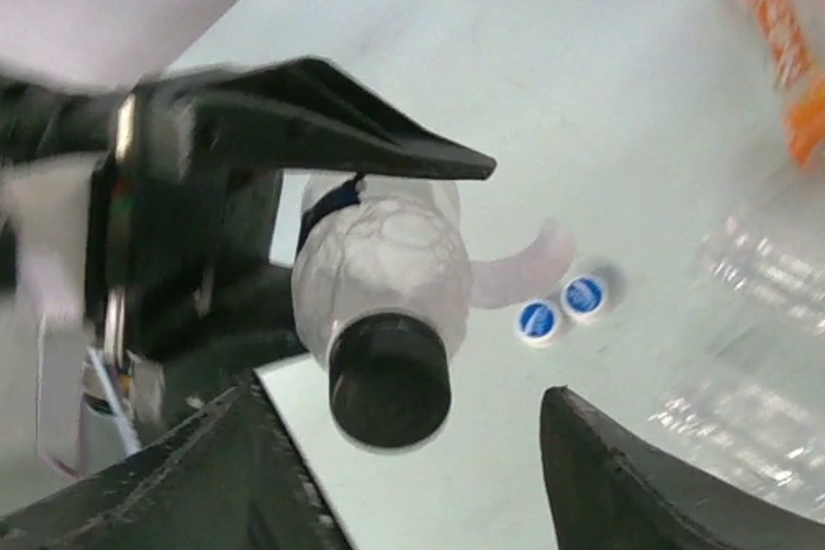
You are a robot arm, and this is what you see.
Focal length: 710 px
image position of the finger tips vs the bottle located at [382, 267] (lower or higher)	lower
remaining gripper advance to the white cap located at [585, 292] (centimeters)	23
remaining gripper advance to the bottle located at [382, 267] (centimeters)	5
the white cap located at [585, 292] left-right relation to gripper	right
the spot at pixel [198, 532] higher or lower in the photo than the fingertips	lower
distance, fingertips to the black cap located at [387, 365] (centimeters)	2
